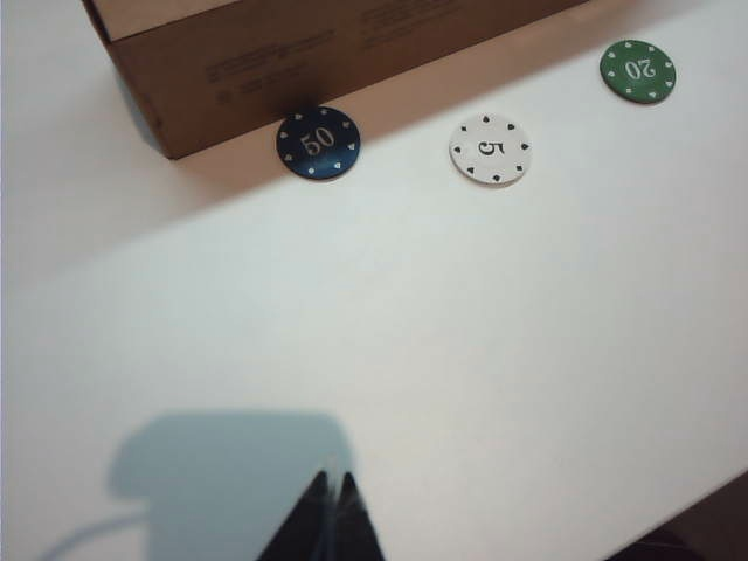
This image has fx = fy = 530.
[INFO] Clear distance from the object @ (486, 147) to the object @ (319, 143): 4.2 centimeters
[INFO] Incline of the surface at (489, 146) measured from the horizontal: 1°
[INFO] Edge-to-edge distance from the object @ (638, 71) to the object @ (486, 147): 5.5 centimeters
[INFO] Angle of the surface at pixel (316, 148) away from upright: 89°
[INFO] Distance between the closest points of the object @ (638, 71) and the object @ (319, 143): 12.9 centimeters
